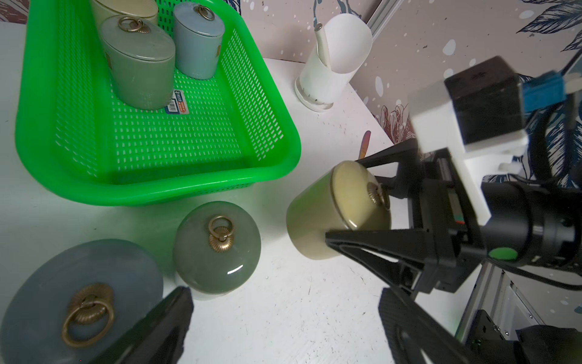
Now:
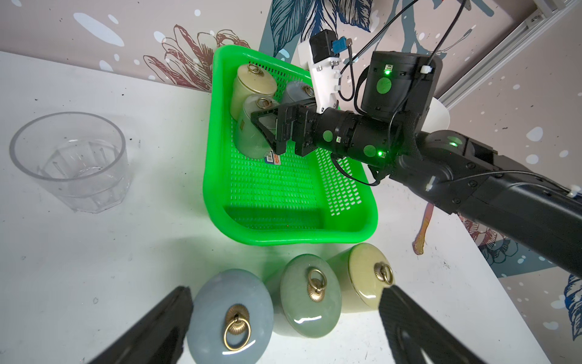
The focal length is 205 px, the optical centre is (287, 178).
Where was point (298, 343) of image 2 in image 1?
[230, 302]
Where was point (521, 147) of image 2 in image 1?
[439, 64]
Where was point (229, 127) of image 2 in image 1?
[104, 74]
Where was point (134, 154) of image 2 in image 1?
out of view
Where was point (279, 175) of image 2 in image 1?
[188, 126]
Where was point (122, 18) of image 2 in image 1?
out of view
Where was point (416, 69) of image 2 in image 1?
moved
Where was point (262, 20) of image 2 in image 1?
out of view
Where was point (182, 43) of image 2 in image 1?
out of view
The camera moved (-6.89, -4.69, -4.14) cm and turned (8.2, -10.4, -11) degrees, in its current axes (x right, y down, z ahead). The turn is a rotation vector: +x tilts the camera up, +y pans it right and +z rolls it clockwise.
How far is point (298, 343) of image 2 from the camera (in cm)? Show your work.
In image 1: (230, 302)
Lens distortion: small, but non-square pixels can throw off triangulation
Depth ≈ 27.6 cm
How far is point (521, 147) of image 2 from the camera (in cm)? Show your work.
In image 1: (439, 64)
Lens distortion: small, but non-square pixels can throw off triangulation
Depth ≈ 55.7 cm
